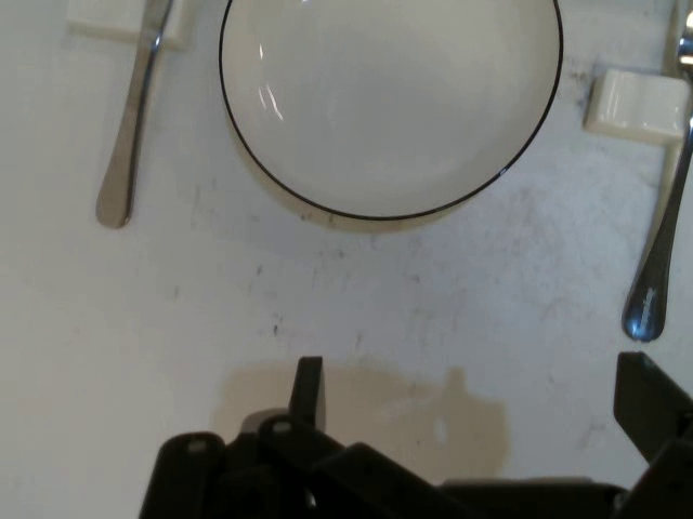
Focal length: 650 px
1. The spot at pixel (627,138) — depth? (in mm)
Looks like 367mm.
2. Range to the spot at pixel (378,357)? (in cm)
37.2cm, roughly.
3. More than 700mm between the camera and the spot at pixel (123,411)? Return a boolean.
false
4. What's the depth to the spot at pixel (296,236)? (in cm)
That's 38.4cm.
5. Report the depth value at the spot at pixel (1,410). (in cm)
39.9cm or so.
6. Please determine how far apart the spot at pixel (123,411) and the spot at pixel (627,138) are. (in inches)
Approximately 12.9in.
